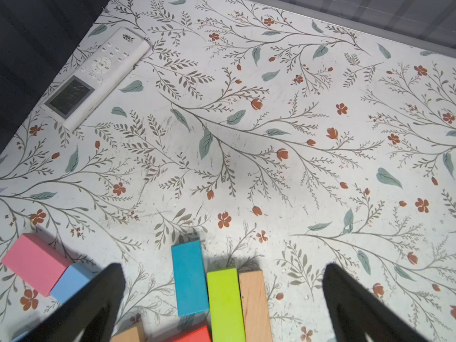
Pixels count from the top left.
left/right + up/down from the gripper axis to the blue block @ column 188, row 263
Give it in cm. left: 3.4 cm; down: 9.8 cm
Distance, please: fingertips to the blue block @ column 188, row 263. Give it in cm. around 13.1 cm
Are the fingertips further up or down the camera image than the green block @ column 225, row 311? up
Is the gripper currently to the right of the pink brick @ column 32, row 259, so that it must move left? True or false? true
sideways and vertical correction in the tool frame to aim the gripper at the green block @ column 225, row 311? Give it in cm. right: 0.3 cm; down: 12.8 cm
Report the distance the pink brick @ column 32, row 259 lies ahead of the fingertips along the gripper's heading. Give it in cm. around 7.9 cm
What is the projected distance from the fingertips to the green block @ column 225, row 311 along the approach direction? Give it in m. around 0.053 m
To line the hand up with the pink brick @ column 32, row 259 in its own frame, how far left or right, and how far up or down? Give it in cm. left: 18.8 cm; down: 9.3 cm
